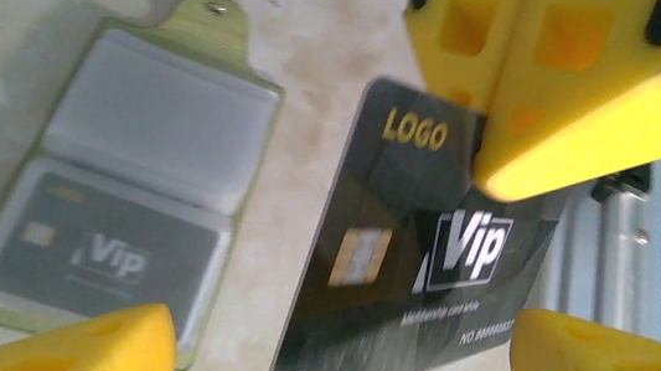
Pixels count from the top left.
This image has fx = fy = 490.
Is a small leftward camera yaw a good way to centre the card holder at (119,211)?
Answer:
yes
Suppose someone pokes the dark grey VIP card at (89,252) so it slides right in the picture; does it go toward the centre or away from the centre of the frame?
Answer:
toward the centre
